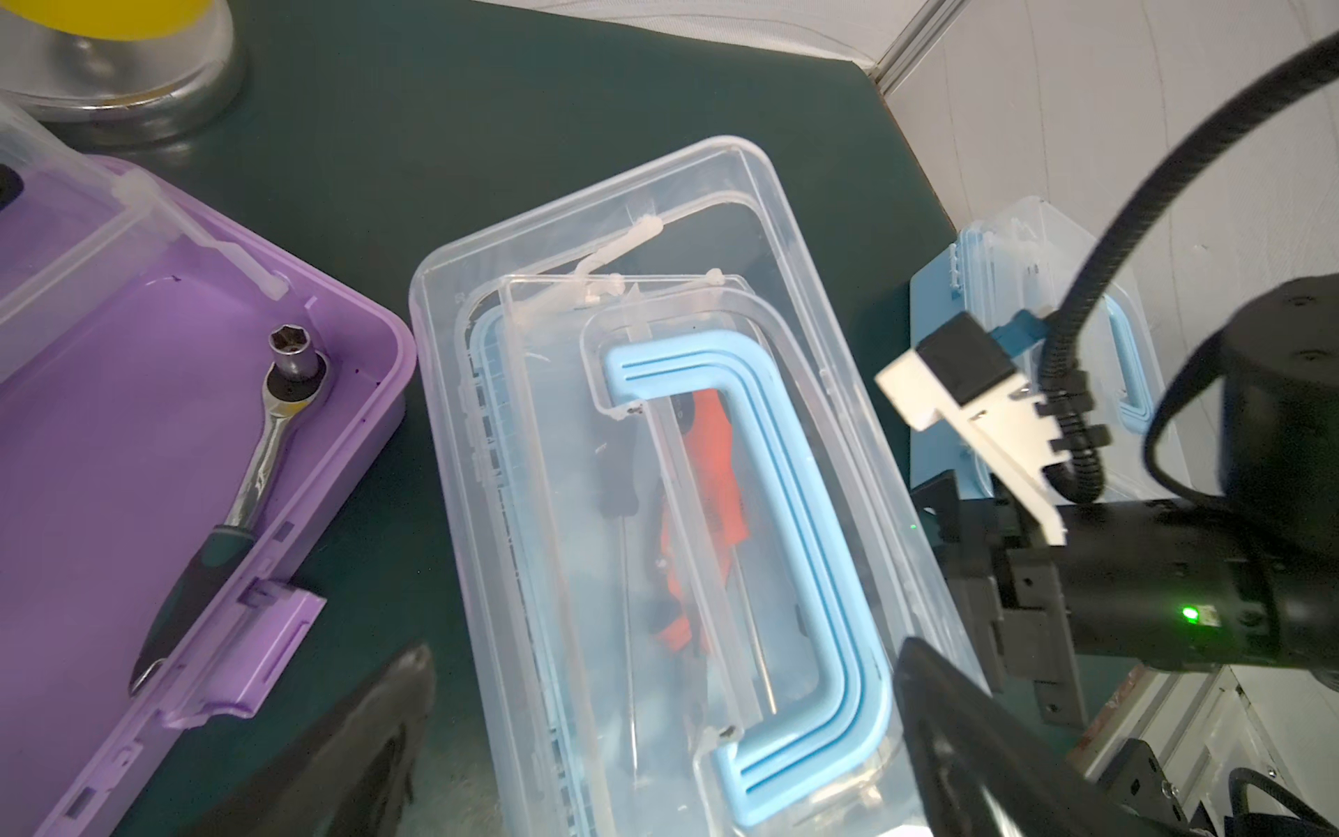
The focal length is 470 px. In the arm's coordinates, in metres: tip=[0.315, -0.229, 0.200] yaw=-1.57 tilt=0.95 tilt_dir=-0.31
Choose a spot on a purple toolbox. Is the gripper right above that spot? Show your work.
Purple toolbox: at (141, 309)
Going straight down, the gripper lands at: (529, 646)
Offset right in the picture ≈ -0.208 m
Offset up in the picture ≈ 0.146 m
Picture right, in the arm's axes = (cos(yaw), sin(yaw)) = (cos(-1.57), sin(-1.57)) = (0.001, -1.000)
Picture up, in the arm's axes = (-sin(yaw), cos(yaw)) = (1.000, 0.001)
Move = offset right × picture right + offset up × picture up = -0.208 × (0.001, -1.000) + 0.146 × (1.000, 0.001) = (0.146, 0.208) m
Target = tip + move = (0.315, -0.229) + (0.146, 0.208) = (0.461, -0.021) m
Distance to move = √(0.146² + 0.208²) = 0.254 m
Lined up (within 0.02 m)? 0.254 ≥ 0.02, so no
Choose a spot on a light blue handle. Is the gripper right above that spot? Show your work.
Light blue handle: at (667, 370)
Going straight down, the gripper lands at: (529, 646)
Offset right in the picture ≈ 0.013 m
Offset up in the picture ≈ 0.082 m
Picture right, in the arm's axes = (cos(yaw), sin(yaw)) = (cos(-1.57), sin(-1.57)) = (0.001, -1.000)
Picture up, in the arm's axes = (-sin(yaw), cos(yaw)) = (1.000, 0.001)
Move = offset right × picture right + offset up × picture up = 0.013 × (0.001, -1.000) + 0.082 × (1.000, 0.001) = (0.082, -0.013) m
Target = tip + move = (0.315, -0.229) + (0.082, -0.013) = (0.397, -0.242) m
Distance to move = √(0.082² + (-0.013)²) = 0.083 m
Lined up (within 0.02 m)? 0.083 ≥ 0.02, so no
